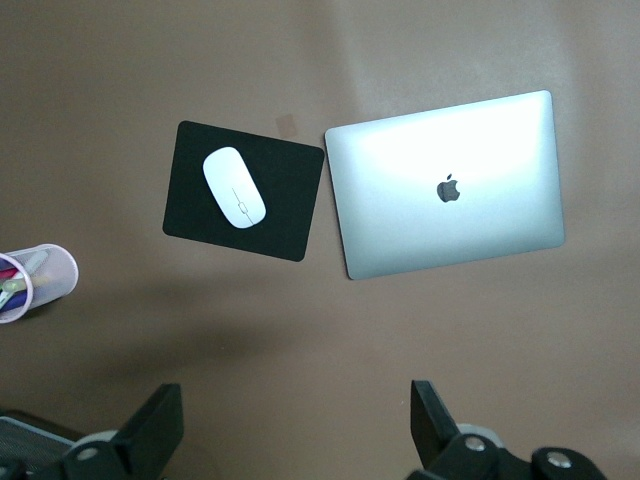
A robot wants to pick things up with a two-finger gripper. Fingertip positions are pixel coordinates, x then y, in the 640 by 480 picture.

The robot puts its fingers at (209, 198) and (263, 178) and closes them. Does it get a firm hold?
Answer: Yes

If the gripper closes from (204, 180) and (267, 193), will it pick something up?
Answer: Yes

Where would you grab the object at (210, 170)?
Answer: [[211, 199], [260, 176]]

